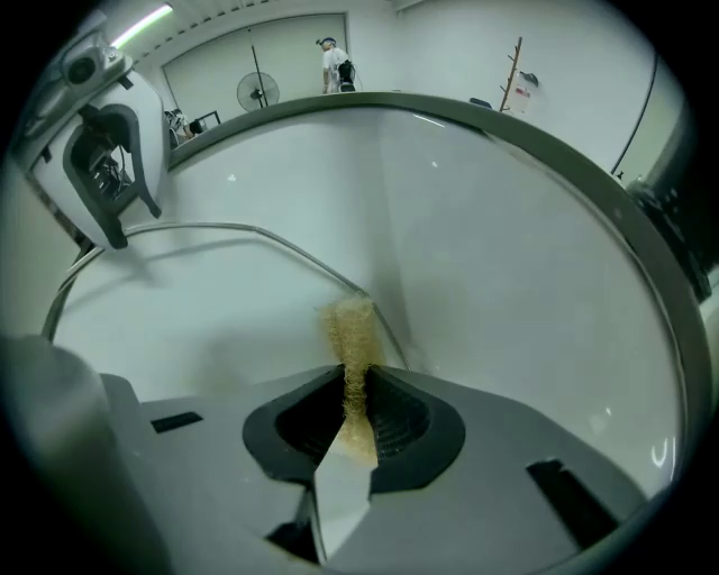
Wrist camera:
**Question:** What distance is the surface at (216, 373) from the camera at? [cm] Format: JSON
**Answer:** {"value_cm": 11.6}

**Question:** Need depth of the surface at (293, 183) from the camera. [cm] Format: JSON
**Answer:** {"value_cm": 13.4}

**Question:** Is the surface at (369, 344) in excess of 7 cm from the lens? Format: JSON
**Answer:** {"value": true}

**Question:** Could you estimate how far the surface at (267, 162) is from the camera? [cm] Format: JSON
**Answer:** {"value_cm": 12.4}

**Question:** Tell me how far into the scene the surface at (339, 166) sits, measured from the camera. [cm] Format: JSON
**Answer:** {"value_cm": 13.2}

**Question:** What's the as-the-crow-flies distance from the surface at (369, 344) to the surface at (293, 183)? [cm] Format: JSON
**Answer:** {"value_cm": 14.7}

